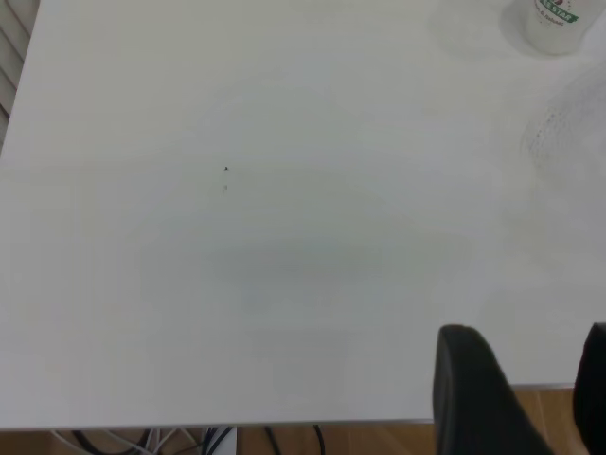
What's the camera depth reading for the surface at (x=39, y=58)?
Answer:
about 0.618 metres
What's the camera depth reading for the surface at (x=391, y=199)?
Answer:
about 0.543 metres
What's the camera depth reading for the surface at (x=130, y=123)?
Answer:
about 0.581 metres
